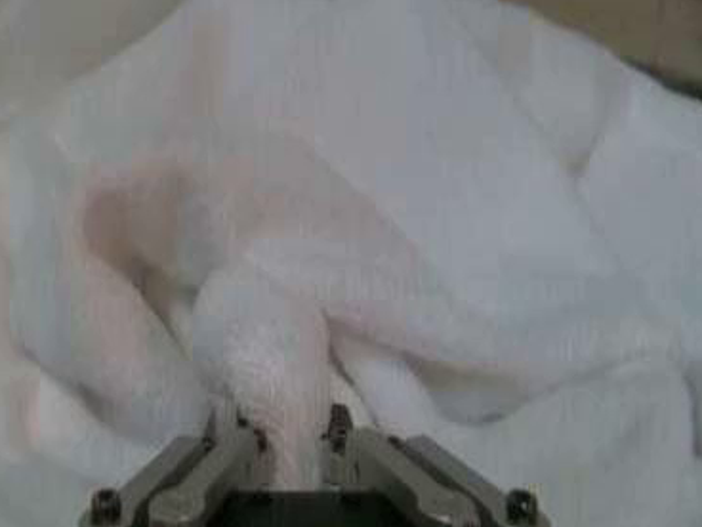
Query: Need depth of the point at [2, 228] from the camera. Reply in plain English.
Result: The camera is 31.0 centimetres from the point at [2, 228].
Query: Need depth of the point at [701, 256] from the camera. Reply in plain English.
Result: The camera is 39.9 centimetres from the point at [701, 256].
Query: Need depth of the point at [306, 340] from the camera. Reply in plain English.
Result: The camera is 20.0 centimetres from the point at [306, 340].
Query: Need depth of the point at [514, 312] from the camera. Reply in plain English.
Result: The camera is 30.8 centimetres from the point at [514, 312].
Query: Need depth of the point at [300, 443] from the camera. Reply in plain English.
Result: The camera is 18.8 centimetres from the point at [300, 443].
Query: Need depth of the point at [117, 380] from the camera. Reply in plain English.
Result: The camera is 22.4 centimetres from the point at [117, 380].
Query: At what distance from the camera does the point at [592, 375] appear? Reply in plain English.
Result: Looks like 28.1 centimetres.
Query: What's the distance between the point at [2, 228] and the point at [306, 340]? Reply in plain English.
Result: Roughly 20.7 centimetres in a straight line.
